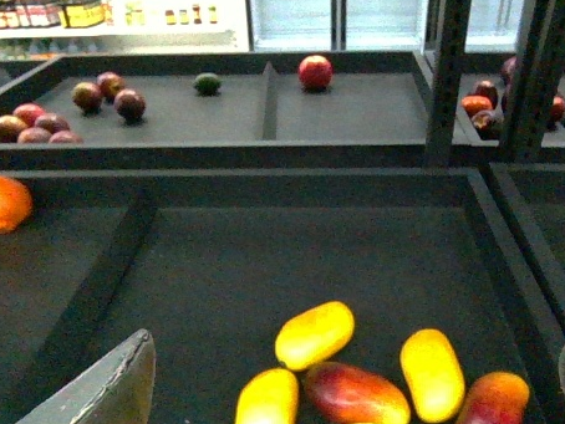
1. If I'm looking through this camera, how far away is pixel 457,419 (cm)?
49.5 cm
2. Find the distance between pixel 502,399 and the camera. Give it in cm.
47.6 cm
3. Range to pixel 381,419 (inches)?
19.2 in
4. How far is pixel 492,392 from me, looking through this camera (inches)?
19.2 in
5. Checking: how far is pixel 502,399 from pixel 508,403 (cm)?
0.7 cm
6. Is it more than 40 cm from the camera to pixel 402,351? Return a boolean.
True
